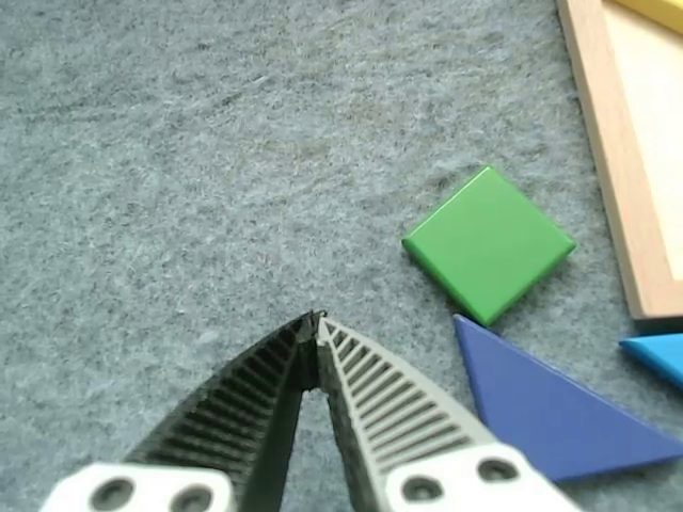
What is the distance between the camera and pixel column 217, row 180? Measure in centimetres.
=> 16.8 centimeters
Can you tell how far pixel column 596, row 139 is from the camera? Measure in centimetres.
=> 14.4 centimeters
Estimate the true distance between pixel column 619, row 364 and pixel column 633, row 185. Measure in centimetres.
=> 5.0 centimeters
How far is pixel column 510, row 437 to pixel column 217, row 180? Measure in centimetres.
=> 12.2 centimeters
Tell me how far into the scene pixel column 619, row 364 sits, measured from the camera. Measure in centimetres.
=> 13.3 centimeters
Give me the depth of pixel column 530, row 303. Measure in centimetres.
=> 14.1 centimeters
Distance from pixel column 530, row 303 to pixel column 456, row 97? Measure in centimetres.
=> 7.1 centimeters
I'd like the distance from the camera to pixel column 510, row 437. Measure in centimetres.
=> 12.4 centimeters
